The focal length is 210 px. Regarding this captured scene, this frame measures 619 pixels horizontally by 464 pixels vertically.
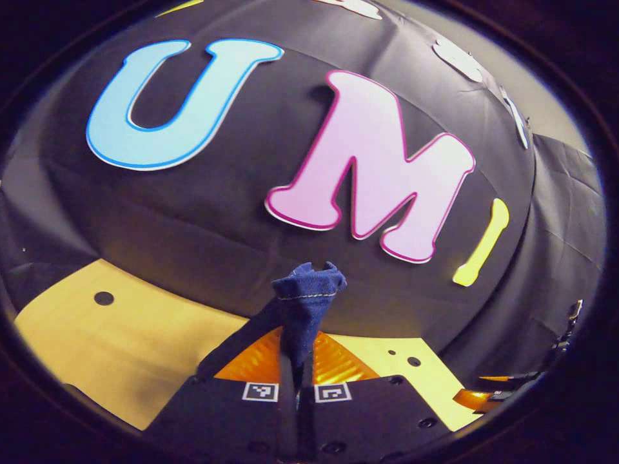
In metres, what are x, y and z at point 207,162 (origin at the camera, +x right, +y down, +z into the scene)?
(-0.166, -0.132, 0.294)

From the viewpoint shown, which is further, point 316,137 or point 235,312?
point 235,312

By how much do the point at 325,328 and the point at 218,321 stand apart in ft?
1.015

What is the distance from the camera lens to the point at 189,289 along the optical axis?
0.472m

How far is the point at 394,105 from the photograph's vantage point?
0.274m

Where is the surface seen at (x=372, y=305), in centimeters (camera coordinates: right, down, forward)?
(16.9, 22.0, 49.7)

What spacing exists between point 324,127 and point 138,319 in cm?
62.2

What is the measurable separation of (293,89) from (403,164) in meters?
0.233

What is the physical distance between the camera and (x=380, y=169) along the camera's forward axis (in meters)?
0.315

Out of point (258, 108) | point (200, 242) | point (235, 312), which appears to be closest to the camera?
point (258, 108)

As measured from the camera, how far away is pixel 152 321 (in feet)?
1.175

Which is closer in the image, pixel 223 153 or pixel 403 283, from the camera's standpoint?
pixel 223 153

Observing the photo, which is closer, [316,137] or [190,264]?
[316,137]

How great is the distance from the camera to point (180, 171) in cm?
29.3

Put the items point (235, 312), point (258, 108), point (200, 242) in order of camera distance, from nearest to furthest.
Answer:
point (258, 108)
point (200, 242)
point (235, 312)

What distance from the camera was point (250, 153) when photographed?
0.971 feet

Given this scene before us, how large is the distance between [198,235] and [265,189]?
0.614 feet

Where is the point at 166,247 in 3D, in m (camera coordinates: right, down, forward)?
(-0.330, 0.039, 0.395)

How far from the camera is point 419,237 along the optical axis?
379mm

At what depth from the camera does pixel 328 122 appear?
0.281 metres

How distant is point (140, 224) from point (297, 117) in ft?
1.371

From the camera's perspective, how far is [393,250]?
0.386m

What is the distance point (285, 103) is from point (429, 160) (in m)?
0.279
